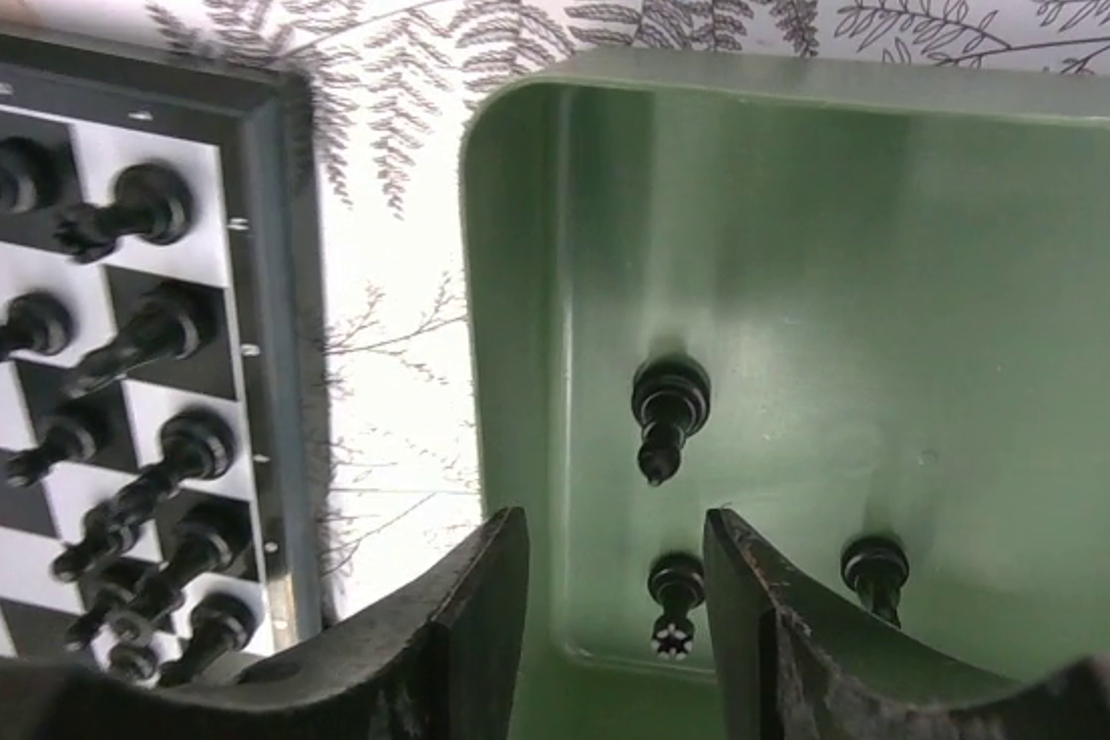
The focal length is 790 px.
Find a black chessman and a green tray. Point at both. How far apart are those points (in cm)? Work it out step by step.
Black chessman: pixel (149, 208), depth ≈ 16.5 cm
Green tray: pixel (958, 290), depth ≈ 17.6 cm
Offset in the image plane ≈ 17.6 cm
Depth offset = 17.6 − 16.5 = 1.1 cm
Total distance = √(offset in the image plane² + depth offset²) = √(17.6² + 1.1²) = 17.6 cm
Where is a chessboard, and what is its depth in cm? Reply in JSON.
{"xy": [139, 258], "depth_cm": 18.2}
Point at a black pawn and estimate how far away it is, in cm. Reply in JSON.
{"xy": [73, 431], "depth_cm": 20.5}
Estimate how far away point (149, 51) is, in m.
0.168
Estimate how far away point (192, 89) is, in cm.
16.1
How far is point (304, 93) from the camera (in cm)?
17.3
